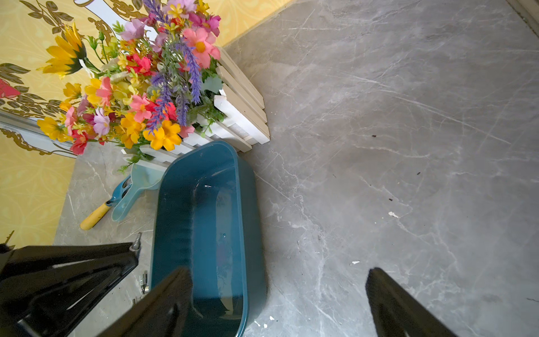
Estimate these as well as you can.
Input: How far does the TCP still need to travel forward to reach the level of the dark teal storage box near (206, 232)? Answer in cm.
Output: 18.6
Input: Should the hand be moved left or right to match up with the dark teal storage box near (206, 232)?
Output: left
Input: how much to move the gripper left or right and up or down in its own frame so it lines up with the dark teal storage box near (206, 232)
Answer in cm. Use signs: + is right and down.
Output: [-12.2, 15.2]
